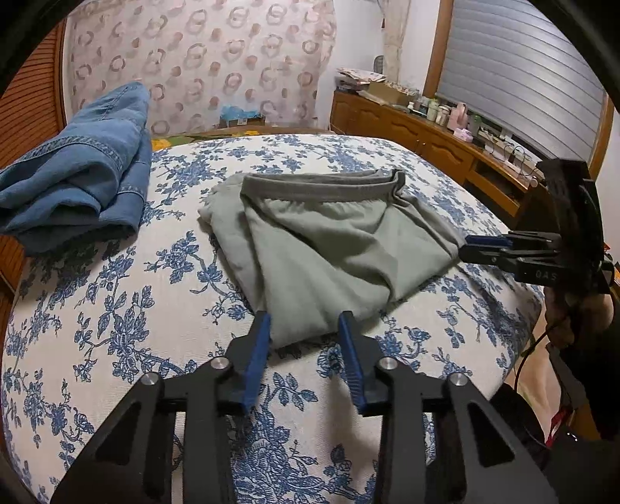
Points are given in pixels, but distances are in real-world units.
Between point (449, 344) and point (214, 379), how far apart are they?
0.15 m

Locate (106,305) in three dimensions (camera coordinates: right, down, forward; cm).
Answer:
(-13.6, 3.0, 12.2)

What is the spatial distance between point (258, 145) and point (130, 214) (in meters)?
0.24

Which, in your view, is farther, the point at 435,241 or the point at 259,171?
the point at 259,171

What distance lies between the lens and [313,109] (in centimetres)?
183.2

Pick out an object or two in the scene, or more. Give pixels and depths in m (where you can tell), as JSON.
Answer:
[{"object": "pants", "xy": [329, 252], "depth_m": 0.156}, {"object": "jeans", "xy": [78, 174]}, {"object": "darker grey band", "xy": [318, 186]}]

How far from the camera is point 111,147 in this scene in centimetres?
14.0

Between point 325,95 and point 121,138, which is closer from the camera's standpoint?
point 121,138

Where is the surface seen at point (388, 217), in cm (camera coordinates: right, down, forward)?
(7.3, -3.8, 19.4)

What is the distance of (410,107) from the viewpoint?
140.9 centimetres

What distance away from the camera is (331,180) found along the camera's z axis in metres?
0.18

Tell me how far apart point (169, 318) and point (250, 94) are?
2014 mm

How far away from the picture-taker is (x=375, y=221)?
175 mm

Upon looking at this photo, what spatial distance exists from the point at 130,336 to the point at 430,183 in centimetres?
41.9

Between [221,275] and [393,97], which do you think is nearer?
[221,275]

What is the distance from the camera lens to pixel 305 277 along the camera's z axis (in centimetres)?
13.4

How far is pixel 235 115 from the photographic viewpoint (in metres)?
1.55

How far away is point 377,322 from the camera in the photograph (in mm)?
148
